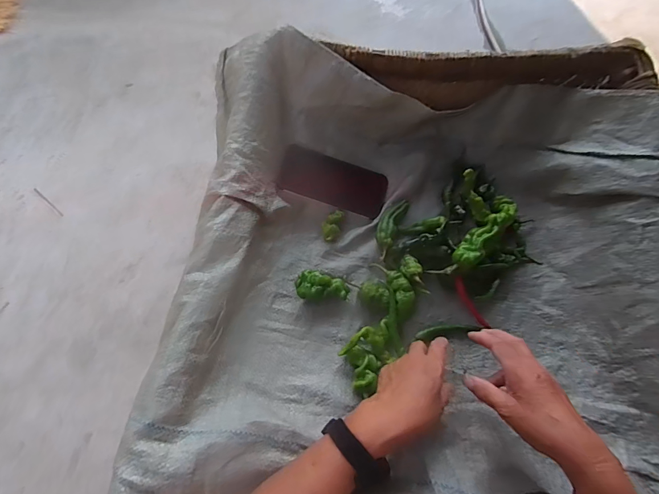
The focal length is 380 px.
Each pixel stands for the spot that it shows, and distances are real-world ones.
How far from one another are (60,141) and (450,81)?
130.2 centimetres

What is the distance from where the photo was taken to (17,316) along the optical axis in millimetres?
914

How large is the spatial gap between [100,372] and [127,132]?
82.7 centimetres

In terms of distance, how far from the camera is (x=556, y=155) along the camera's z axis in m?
0.601

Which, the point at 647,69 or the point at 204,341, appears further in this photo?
the point at 647,69

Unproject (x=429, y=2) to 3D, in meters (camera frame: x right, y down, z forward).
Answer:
(0.435, -1.094, 1.738)

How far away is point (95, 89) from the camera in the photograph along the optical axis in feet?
4.530

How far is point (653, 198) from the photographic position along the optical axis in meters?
0.526

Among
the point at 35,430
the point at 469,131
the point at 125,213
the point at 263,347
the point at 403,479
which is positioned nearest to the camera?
the point at 403,479

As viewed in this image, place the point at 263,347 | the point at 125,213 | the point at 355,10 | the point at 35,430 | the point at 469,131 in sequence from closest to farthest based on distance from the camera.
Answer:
the point at 263,347 < the point at 469,131 < the point at 35,430 < the point at 125,213 < the point at 355,10

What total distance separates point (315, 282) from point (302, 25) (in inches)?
57.13

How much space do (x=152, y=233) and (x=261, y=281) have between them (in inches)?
27.25

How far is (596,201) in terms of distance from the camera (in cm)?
57.1

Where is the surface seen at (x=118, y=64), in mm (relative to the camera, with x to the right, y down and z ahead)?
(-883, -758, 1485)

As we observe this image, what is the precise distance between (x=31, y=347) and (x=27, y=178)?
59.5 centimetres

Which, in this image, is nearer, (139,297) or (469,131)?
(469,131)

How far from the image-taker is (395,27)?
1.613 m

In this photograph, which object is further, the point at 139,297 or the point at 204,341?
the point at 139,297

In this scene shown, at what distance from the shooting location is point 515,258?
571 mm

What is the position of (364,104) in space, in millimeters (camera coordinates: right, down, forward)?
(50, -218, 585)

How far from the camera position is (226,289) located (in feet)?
1.605

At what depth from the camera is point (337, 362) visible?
20.32 inches

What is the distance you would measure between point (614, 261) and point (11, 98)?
1.871m
